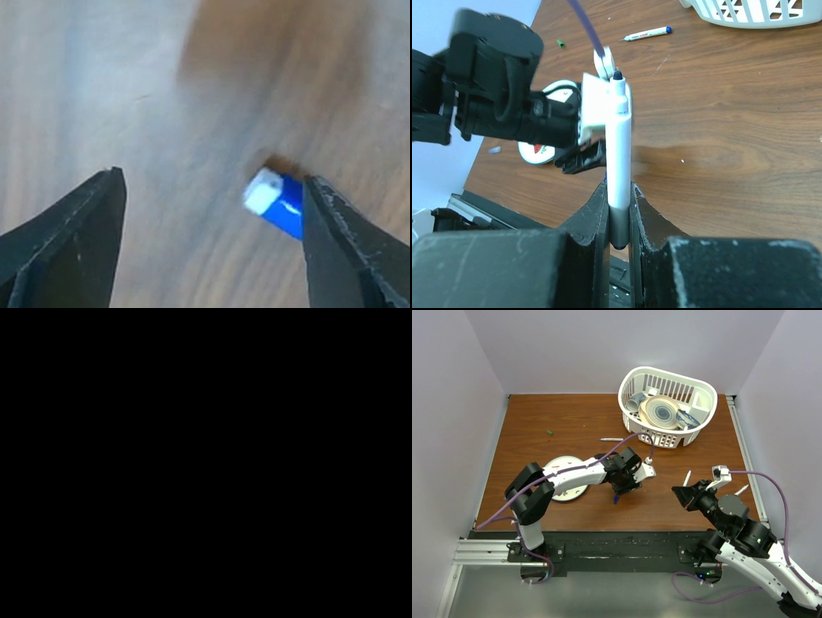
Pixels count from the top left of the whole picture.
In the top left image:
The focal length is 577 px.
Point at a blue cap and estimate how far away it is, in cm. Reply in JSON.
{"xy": [277, 204], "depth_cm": 18.5}
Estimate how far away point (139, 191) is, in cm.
20.0
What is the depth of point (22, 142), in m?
0.196
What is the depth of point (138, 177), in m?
0.198
